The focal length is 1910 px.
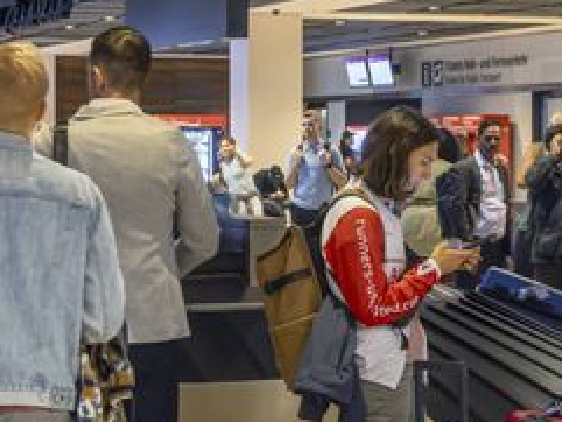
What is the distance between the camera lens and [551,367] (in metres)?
8.68

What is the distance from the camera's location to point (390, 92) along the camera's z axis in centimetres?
3458

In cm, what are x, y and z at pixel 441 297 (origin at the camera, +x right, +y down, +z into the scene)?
(87, 47, 1035)

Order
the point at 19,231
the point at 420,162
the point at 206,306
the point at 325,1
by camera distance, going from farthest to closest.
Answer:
the point at 325,1
the point at 206,306
the point at 420,162
the point at 19,231

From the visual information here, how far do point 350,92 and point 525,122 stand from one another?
750 cm

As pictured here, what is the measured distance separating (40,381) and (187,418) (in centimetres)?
366

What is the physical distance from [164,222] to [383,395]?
83cm

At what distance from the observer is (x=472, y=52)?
30317 mm

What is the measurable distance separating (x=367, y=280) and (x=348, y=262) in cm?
7

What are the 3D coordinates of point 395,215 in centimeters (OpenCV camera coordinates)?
(33, 1, 545)

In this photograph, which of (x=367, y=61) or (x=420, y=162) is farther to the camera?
(x=367, y=61)

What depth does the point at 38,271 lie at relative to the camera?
175 inches

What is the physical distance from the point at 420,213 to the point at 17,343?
877 centimetres

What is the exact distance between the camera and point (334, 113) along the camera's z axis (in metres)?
36.9

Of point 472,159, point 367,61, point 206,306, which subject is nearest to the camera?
point 206,306

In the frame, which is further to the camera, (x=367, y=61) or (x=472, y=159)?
(x=367, y=61)

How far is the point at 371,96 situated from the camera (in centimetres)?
3559

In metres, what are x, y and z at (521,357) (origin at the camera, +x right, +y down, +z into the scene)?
(1.11, 0.68, 8.78)

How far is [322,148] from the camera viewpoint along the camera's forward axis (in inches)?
594

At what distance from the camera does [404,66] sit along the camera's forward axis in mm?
33664

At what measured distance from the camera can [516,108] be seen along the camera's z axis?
95.4 feet

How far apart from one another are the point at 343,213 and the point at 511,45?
24.0m

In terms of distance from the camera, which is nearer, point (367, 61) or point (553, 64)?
point (553, 64)
